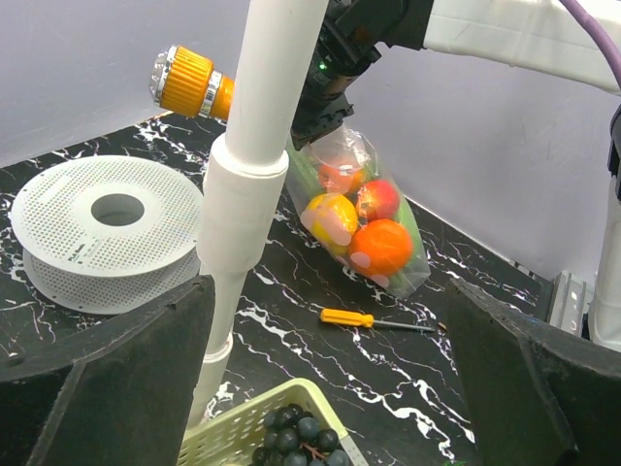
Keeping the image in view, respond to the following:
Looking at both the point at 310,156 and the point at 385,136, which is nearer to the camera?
the point at 310,156

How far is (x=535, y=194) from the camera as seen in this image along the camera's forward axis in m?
0.69

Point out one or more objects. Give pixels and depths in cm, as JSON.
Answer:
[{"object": "white pipe", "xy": [254, 146], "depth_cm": 16.7}, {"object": "food", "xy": [381, 248], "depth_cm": 51.2}]

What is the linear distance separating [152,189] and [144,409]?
46.3 cm

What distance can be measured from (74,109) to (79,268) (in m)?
0.32

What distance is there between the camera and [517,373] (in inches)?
3.44

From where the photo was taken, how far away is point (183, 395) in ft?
0.40

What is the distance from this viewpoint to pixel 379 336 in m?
0.54

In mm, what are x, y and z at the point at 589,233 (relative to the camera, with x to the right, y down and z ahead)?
(468, 1, 672)

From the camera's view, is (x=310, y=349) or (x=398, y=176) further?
(x=398, y=176)

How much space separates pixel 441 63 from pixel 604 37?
1.398 ft

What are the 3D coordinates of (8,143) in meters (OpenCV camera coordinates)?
(-0.398, -0.118, 0.572)

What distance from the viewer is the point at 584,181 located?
639 millimetres

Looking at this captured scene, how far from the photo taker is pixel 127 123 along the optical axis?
714 mm

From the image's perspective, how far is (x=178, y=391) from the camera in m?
0.12

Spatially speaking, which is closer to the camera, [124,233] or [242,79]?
[242,79]

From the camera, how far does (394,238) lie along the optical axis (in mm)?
514

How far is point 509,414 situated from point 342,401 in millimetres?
397
